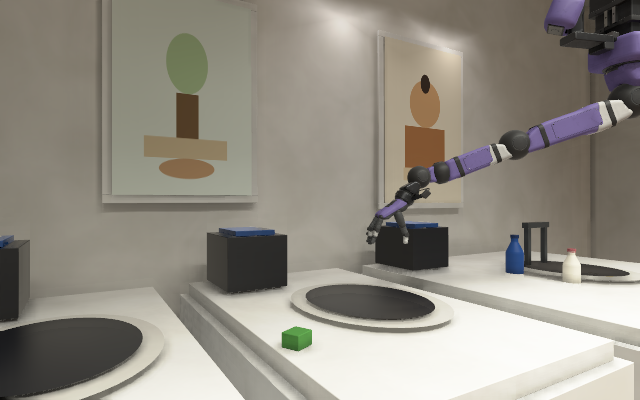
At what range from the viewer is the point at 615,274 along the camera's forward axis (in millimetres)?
1747

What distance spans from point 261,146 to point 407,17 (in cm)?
131.9

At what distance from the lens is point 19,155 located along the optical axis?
60.72 inches

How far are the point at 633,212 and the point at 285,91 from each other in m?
3.130

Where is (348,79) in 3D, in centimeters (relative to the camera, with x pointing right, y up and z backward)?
(16.3, 69.0, -231.3)

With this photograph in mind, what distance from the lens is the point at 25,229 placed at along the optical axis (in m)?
1.551

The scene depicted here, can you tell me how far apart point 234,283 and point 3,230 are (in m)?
0.898

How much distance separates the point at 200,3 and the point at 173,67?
0.331m

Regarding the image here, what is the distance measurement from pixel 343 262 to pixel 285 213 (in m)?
0.461

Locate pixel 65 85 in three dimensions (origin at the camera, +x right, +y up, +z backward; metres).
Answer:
(-1.020, 0.459, -1.618)

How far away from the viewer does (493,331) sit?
1.055 m

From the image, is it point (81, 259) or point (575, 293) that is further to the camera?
point (81, 259)

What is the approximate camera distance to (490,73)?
9.672 feet

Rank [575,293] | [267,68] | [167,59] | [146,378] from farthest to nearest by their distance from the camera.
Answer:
[267,68] > [167,59] > [575,293] > [146,378]

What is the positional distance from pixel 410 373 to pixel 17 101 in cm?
168.6

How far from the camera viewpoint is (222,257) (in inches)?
59.66

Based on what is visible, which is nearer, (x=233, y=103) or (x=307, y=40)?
(x=233, y=103)

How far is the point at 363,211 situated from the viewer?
2.363 metres

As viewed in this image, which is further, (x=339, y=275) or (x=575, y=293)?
(x=339, y=275)

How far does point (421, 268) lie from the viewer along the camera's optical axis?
1943 mm

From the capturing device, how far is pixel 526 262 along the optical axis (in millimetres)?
2016

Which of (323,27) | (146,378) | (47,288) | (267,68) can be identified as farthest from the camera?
(323,27)

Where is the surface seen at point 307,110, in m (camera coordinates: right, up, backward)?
(-0.067, 0.483, -2.177)
